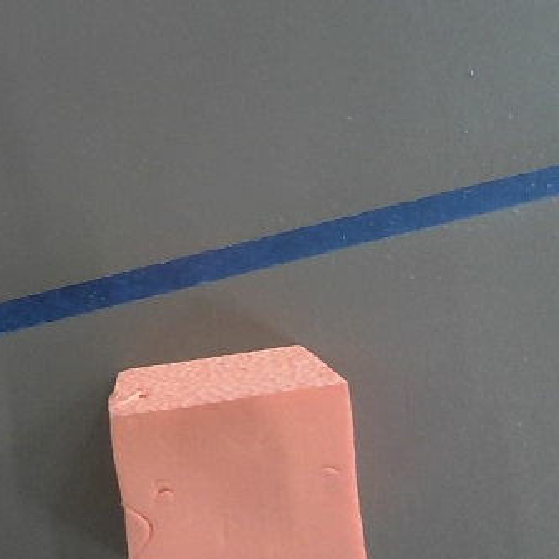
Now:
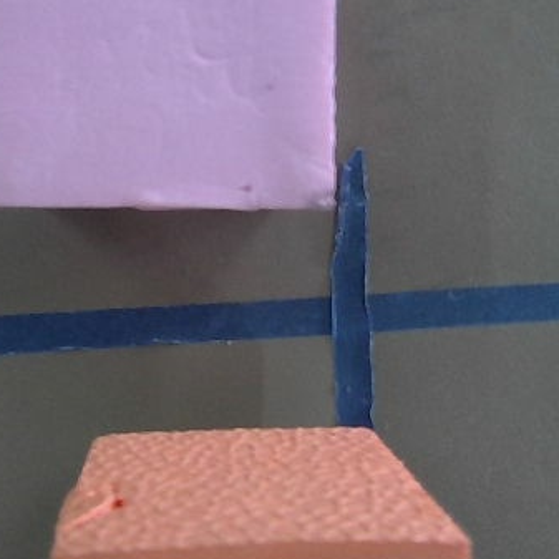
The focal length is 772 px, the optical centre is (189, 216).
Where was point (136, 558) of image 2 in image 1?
moved
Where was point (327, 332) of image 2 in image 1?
out of view
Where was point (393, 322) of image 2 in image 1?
out of view
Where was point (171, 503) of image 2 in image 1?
moved
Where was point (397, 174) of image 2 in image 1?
out of view
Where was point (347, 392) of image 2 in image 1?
out of view
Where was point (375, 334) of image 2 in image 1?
out of view
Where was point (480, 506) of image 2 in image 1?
out of view
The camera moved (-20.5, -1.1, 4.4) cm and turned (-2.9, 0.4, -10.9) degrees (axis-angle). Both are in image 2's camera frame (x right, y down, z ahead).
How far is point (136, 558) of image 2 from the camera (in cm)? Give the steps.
Same point in image 1: it moved, so can't triangulate
Depth ≈ 10.6 cm
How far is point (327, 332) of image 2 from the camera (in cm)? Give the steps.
Same point in image 1: out of view, so can't triangulate
Depth ≈ 19.1 cm
